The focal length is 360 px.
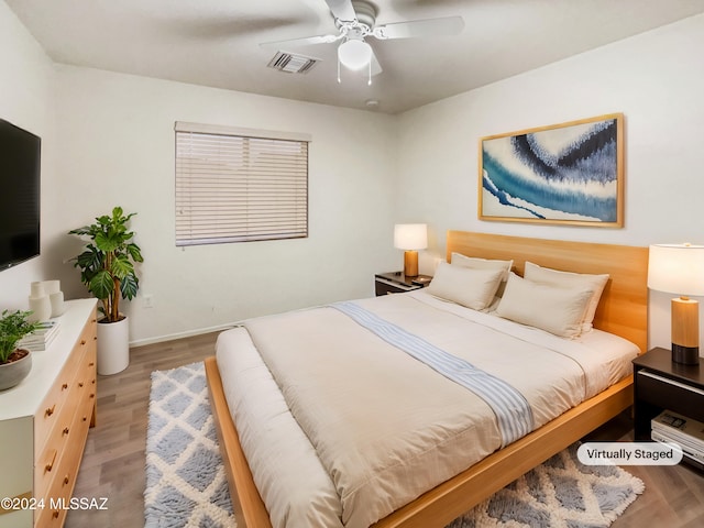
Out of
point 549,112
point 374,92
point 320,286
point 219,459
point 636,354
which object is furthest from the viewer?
point 320,286

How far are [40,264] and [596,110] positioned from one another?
439 centimetres

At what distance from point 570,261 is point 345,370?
6.97 feet

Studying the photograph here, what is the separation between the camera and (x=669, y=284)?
6.95 ft

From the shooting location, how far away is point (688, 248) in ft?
6.79

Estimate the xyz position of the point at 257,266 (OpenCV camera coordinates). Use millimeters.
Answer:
(-1081, 32, 4184)

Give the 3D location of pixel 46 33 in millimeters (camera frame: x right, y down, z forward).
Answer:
(-2143, -1618, 2557)

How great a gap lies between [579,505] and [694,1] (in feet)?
9.20

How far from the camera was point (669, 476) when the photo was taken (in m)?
1.92

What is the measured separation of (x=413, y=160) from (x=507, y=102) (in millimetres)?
1412

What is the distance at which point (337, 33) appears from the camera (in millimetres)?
2537

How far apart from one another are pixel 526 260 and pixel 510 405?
6.12 ft

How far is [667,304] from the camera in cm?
243

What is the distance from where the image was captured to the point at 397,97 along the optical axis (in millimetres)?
3988

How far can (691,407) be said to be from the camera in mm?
1947

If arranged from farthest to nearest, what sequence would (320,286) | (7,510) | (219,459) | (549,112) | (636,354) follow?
(320,286), (549,112), (636,354), (219,459), (7,510)

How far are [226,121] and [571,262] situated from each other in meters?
3.52

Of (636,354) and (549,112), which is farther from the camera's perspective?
(549,112)

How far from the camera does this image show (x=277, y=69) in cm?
320

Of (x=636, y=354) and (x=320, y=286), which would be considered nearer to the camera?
(x=636, y=354)

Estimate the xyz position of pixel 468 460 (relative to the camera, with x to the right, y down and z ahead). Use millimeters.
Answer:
(479, 810, 1503)

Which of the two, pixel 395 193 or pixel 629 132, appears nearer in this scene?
pixel 629 132

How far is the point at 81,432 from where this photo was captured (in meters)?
1.98
